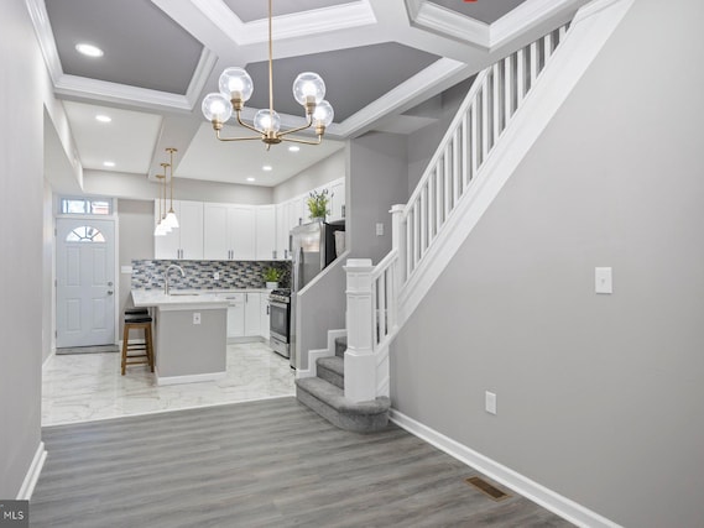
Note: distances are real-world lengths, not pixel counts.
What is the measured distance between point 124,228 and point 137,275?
2.65 feet

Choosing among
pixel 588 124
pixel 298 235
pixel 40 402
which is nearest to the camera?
pixel 588 124

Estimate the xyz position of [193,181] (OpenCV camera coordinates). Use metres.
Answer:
(-2.71, -1.41, 7.53)

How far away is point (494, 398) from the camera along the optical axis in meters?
2.79

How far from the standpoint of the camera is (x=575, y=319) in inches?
91.7

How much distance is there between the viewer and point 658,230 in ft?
6.53

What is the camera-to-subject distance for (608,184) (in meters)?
2.20

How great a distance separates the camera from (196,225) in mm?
7448

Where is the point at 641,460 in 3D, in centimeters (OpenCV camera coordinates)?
(129, 88, 202)

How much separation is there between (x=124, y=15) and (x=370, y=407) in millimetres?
3118

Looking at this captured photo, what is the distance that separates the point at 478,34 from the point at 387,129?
6.66 feet

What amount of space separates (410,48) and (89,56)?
2.27 m

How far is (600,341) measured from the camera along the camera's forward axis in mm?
2213

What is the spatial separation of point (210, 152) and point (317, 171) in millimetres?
1498

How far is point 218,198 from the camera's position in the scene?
7746mm

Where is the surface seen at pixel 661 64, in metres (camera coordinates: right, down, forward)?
(1.35, -0.87, 2.00)

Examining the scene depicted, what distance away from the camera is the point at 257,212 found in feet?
26.0

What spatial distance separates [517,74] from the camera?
9.40 feet

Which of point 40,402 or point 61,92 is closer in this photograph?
point 40,402

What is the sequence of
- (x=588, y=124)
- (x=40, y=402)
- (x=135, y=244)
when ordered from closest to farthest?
(x=588, y=124), (x=40, y=402), (x=135, y=244)

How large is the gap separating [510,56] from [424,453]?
272 centimetres

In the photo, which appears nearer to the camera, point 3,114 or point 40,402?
point 3,114

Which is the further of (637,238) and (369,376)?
(369,376)
